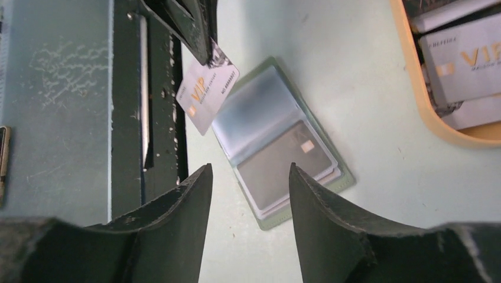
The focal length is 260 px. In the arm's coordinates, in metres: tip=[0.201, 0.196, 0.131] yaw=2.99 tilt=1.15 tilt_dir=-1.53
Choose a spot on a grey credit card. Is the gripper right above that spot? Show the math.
Grey credit card: at (296, 147)
Where the gripper would land: (296, 181)
Error right in the picture ~ 0.005 m
Error up in the picture ~ 0.031 m
Picture right, in the arm's axes = (cos(yaw), sin(yaw)) = (cos(2.99), sin(2.99)) = (-0.989, 0.151)
Picture up, in the arm's axes = (-sin(yaw), cos(yaw)) = (-0.151, -0.989)
Move = error right * picture right + error up * picture up = 0.005 * (-0.989, 0.151) + 0.031 * (-0.151, -0.989) = (-0.010, -0.030) m
Goal = tip + move = (0.201, 0.196) + (-0.010, -0.030) = (0.191, 0.166) m
Length of the move = sqrt((-0.010)**2 + (-0.030)**2) = 0.032 m
Lined up (within 0.02 m)? 0.032 >= 0.02, so no
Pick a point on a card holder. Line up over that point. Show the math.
Card holder: at (270, 135)
Where the gripper would land: (296, 181)
Error right in the picture ~ -0.022 m
Error up in the picture ~ 0.046 m
Picture right, in the arm's axes = (cos(yaw), sin(yaw)) = (cos(2.99), sin(2.99)) = (-0.989, 0.151)
Picture up, in the arm's axes = (-sin(yaw), cos(yaw)) = (-0.151, -0.989)
Move = error right * picture right + error up * picture up = -0.022 * (-0.989, 0.151) + 0.046 * (-0.151, -0.989) = (0.015, -0.049) m
Goal = tip + move = (0.201, 0.196) + (0.015, -0.049) = (0.216, 0.147) m
Length of the move = sqrt(0.015**2 + (-0.049)**2) = 0.051 m
Lined up to begin with (within 0.02 m)? 0.051 >= 0.02, so no
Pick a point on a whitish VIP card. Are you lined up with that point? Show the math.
Whitish VIP card: at (209, 79)
Where the gripper would land: (296, 181)
Error right in the picture ~ -0.058 m
Error up in the picture ~ 0.087 m
Picture right, in the arm's axes = (cos(yaw), sin(yaw)) = (cos(2.99), sin(2.99)) = (-0.989, 0.151)
Picture up, in the arm's axes = (-sin(yaw), cos(yaw)) = (-0.151, -0.989)
Move = error right * picture right + error up * picture up = -0.058 * (-0.989, 0.151) + 0.087 * (-0.151, -0.989) = (0.044, -0.095) m
Goal = tip + move = (0.201, 0.196) + (0.044, -0.095) = (0.245, 0.101) m
Length of the move = sqrt(0.044**2 + (-0.095)**2) = 0.105 m
Lined up (within 0.02 m)? 0.105 >= 0.02, so no
